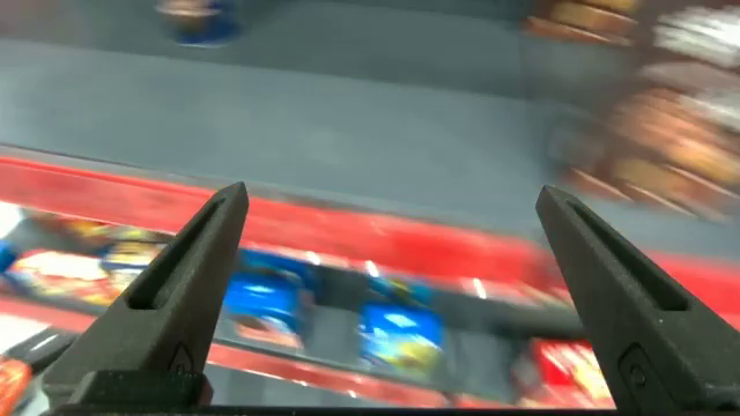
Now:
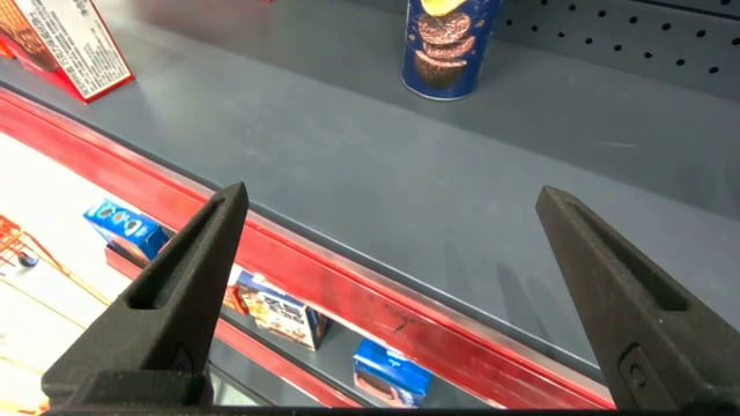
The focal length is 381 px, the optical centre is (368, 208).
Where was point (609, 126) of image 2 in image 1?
[362, 43]
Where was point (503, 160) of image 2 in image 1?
[266, 82]
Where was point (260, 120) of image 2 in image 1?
[41, 91]
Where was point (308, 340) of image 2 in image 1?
hidden
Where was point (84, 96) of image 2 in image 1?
out of view
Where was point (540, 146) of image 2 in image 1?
[300, 67]
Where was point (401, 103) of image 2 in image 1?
[180, 55]
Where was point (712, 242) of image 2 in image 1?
[427, 109]
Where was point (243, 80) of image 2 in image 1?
[25, 61]
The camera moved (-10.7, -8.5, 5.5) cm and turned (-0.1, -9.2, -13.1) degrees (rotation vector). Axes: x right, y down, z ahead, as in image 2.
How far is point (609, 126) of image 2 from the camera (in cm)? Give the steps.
Match in image 1: (362, 43)
Lens distortion: small
Without the rotation = (362, 43) rotated by (0.1, 9.2, 13.1) degrees = (462, 49)
Parallax in x = 462 − 609 = -147 px
Pixels from centre = 462 − 368 = 94 px
Depth = (focal length × move right − pixels from centre × move ahead) / parallax = (381 × (-10.7) − 94 × 5.5) / (-147) = (-4076.7 − 517) / (-147) = -4593.7 / (-147) = 31.2 cm
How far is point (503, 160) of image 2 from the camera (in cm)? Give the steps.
Match in image 1: (266, 82)
Lens distortion: small
Without the rotation = (266, 82) rotated by (0.1, 9.2, 13.1) degrees = (359, 72)
Parallax in x = 359 − 503 = -144 px
Pixels from centre = 359 − 368 = -9 px
Depth = (focal length × move right − pixels from centre × move ahead) / parallax = (381 × (-10.7) − (-9) × 5.5) / (-144) = (-4076.7 − (-49.5)) / (-144) = -4027.2 / (-144) = 28.0 cm
